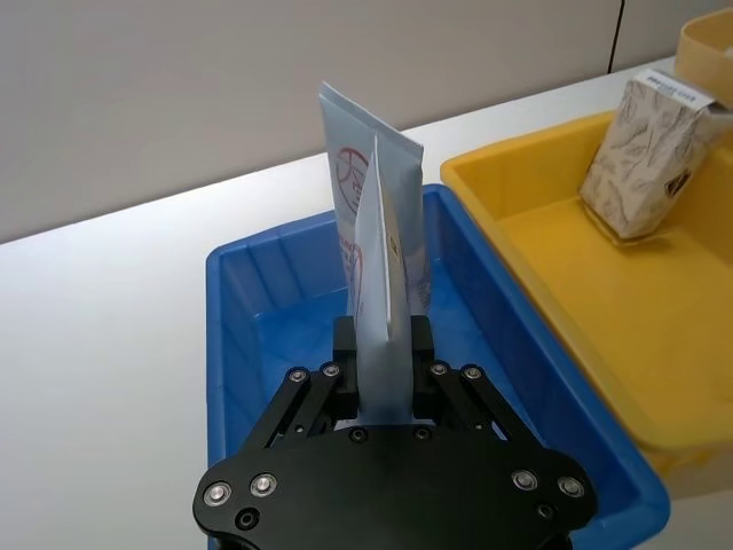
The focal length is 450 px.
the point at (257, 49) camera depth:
17.4 inches
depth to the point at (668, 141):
11.6 inches
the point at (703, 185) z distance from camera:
12.5 inches
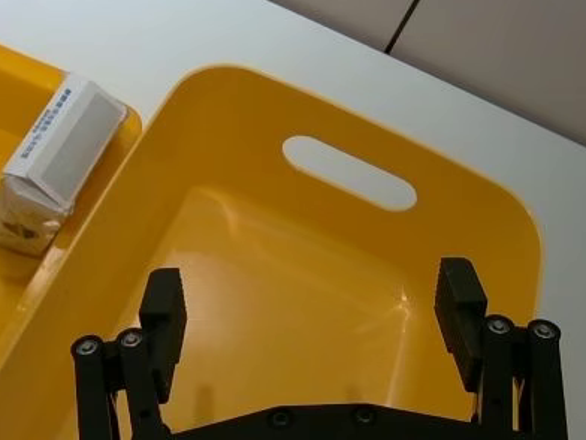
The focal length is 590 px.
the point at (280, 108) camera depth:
11.7 inches
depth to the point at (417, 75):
19.7 inches
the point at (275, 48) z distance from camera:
18.5 inches
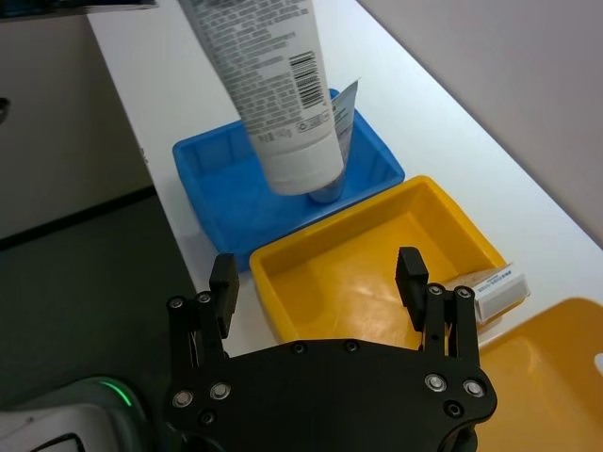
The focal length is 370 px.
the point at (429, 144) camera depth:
22.9 inches
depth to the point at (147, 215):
48.8 inches
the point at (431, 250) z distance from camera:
18.6 inches
